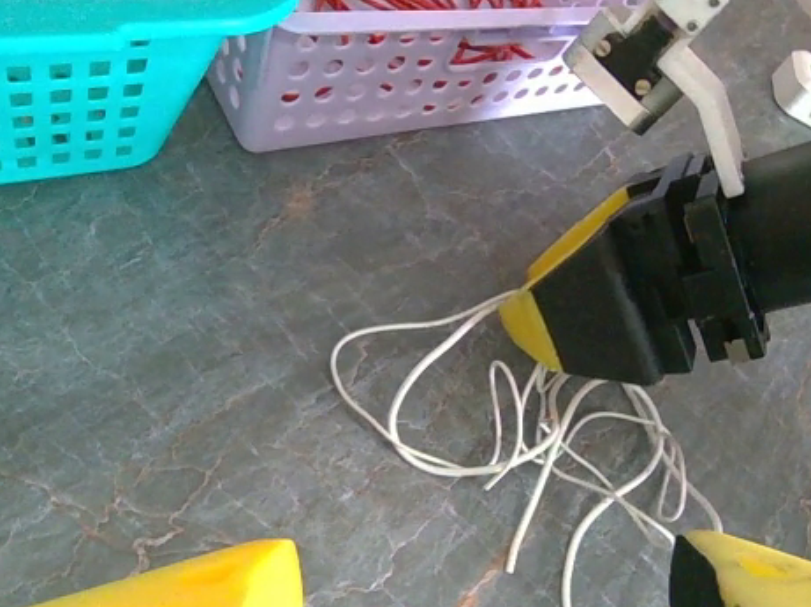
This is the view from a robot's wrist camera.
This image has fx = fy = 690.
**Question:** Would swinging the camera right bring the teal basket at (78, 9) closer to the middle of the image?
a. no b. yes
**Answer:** a.

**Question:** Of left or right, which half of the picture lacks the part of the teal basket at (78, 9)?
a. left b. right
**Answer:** b.

